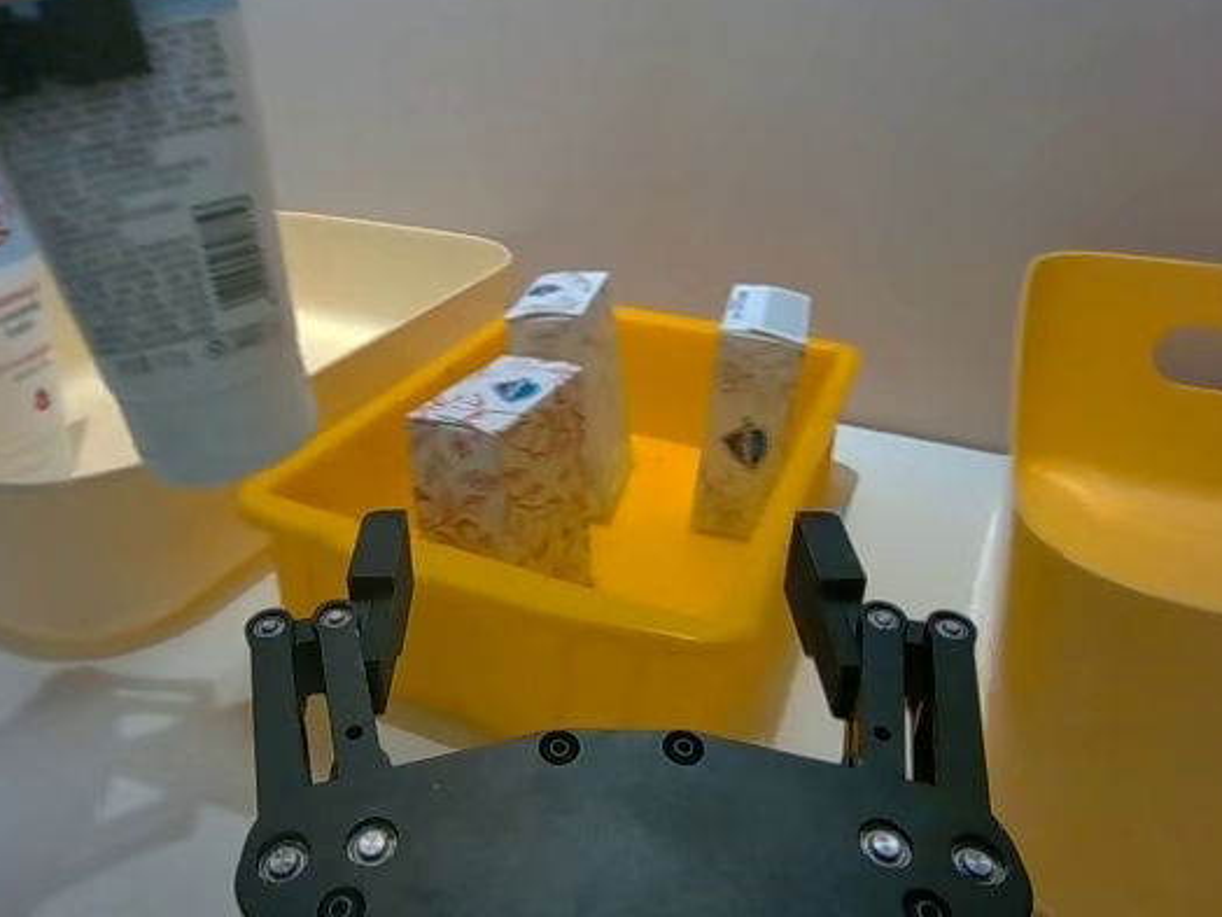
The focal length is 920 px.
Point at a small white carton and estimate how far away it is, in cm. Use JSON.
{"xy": [766, 323], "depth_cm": 37.6}
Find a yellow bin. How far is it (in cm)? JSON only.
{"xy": [1139, 682], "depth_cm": 19.8}
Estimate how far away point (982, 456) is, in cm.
49.2
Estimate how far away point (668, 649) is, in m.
0.248
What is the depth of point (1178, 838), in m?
0.207
